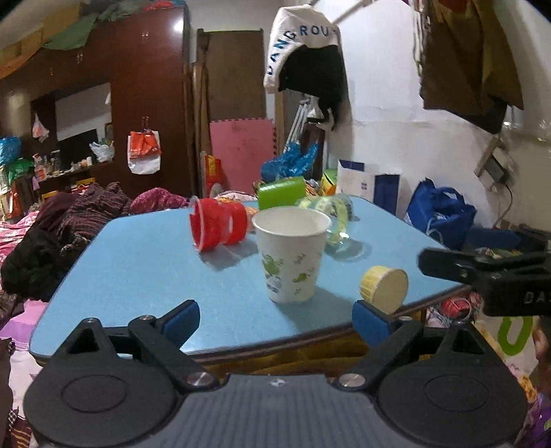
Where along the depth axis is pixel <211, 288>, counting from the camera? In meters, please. ~0.276 meters
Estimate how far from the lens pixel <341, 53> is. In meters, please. ~1.220 meters
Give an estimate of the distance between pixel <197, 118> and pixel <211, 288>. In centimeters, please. ~273.5 centimeters
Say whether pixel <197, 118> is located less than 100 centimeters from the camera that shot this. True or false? false
